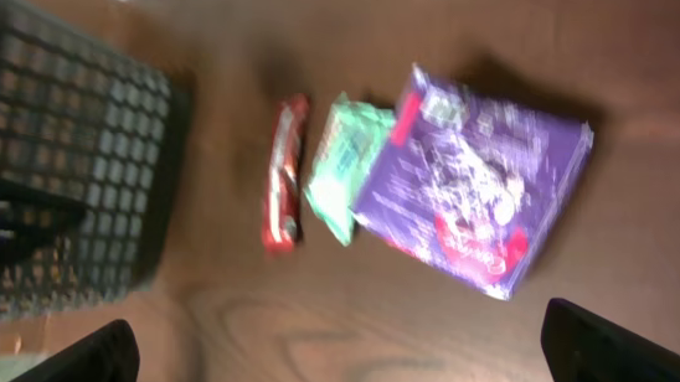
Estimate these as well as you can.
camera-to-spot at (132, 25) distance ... 81.4 cm
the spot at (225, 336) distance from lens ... 48.7 cm
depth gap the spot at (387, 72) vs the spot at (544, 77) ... 9.0 cm
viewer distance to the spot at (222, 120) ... 56.0 cm
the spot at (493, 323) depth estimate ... 30.7 cm
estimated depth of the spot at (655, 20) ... 27.7 cm
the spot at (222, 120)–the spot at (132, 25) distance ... 44.0 cm
